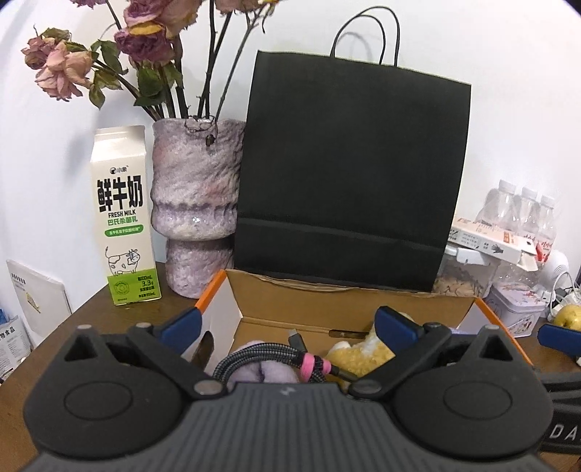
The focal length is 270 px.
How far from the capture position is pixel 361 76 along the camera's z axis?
0.803 feet

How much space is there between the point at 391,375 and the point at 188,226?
0.29m

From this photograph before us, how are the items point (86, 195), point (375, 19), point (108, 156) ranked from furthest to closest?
point (86, 195) → point (375, 19) → point (108, 156)

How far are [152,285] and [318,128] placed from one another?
289 millimetres

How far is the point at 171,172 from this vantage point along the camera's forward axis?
0.935ft

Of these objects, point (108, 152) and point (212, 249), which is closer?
point (108, 152)

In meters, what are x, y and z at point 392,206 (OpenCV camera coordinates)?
(0.116, -0.039, 0.284)

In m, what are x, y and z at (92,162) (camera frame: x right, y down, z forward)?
(-0.226, -0.091, 0.243)

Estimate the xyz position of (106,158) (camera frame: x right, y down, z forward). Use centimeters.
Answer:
(-21.1, -9.6, 25.1)

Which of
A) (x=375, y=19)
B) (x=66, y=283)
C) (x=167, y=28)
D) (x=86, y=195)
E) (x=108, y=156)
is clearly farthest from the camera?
(x=66, y=283)

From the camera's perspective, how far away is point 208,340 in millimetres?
233

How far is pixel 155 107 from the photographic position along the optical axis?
0.912 feet

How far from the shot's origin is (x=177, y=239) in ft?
1.03

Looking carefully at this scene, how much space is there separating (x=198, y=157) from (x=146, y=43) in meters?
0.14

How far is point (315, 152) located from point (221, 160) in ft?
0.35

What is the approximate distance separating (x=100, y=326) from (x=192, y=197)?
203mm

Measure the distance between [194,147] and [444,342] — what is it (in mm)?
289

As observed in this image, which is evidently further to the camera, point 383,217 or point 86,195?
point 86,195

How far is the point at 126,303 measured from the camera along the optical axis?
1.052ft

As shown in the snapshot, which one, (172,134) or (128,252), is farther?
(128,252)

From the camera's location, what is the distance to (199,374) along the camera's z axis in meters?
0.07

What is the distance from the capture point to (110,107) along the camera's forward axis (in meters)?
0.38

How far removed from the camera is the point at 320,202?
0.970 ft
